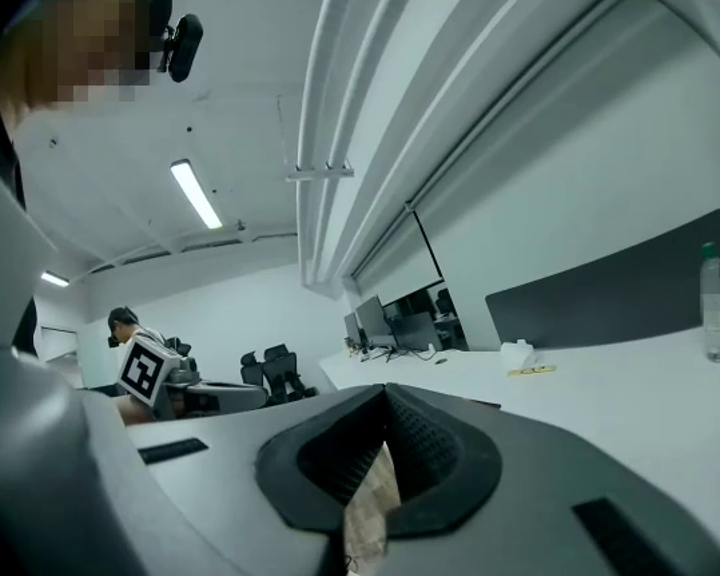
I need to know which of pixel (401,361) and pixel (230,372) is farther from the camera.
Pixel (230,372), I'd say.
How far away does pixel (209,201) sit from the point where this was shot? A rough figure will do.
Roughly 2.0 m from the viewpoint.
Looking at this photo, what's the depth of pixel (473,170)? A rough figure will do.
About 0.9 m.
what depth is pixel (381,171) at
A rough figure will do.
About 1.3 m from the camera.
Verify: pixel (337,254) has smaller depth from the camera than pixel (299,145). Return a boolean.
False
What distance separates pixel (209,201) from pixel (337,254)? A rough figure will do.
Around 1.7 m.
